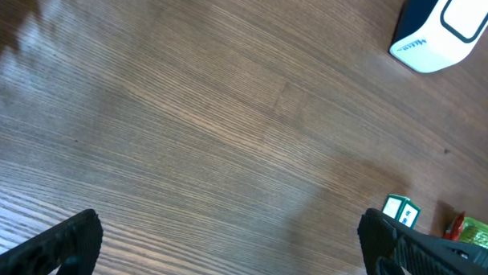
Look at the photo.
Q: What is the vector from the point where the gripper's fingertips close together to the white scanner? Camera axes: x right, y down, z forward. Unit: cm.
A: (26.8, -18.2, 23.0)
